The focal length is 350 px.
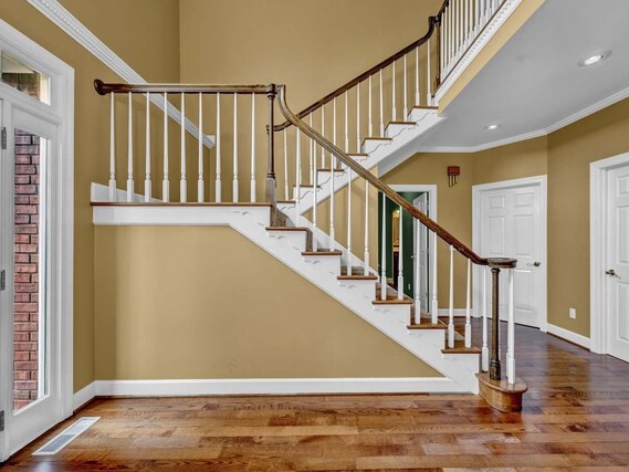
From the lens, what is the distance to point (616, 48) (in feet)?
7.67

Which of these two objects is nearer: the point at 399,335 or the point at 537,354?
the point at 399,335

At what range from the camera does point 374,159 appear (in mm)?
3745

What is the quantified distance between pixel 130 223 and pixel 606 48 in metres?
3.57

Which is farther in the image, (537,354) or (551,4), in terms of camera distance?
(537,354)

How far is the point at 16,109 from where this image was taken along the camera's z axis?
6.50ft

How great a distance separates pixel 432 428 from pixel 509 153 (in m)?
3.81

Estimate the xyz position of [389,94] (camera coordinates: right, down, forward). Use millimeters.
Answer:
(969, -1816, 4454)

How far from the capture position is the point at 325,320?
8.52ft

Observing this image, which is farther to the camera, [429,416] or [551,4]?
[429,416]

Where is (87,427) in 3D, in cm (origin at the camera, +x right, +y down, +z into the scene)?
(-139, 118, 222)

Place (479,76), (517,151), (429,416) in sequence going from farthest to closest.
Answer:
(517,151) → (479,76) → (429,416)

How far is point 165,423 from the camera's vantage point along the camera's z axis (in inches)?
88.0

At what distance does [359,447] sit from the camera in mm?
1956

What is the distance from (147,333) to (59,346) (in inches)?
20.5

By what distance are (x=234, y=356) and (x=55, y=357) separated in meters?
1.09

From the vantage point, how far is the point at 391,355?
101 inches

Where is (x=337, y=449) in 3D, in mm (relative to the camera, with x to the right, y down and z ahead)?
(132, 1187, 1944)

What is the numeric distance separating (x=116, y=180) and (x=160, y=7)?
229cm

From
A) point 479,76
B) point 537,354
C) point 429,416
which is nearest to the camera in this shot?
point 429,416

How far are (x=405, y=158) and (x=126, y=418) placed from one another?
3882mm

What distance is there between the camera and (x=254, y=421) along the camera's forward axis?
7.37 ft

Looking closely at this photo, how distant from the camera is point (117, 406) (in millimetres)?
2476
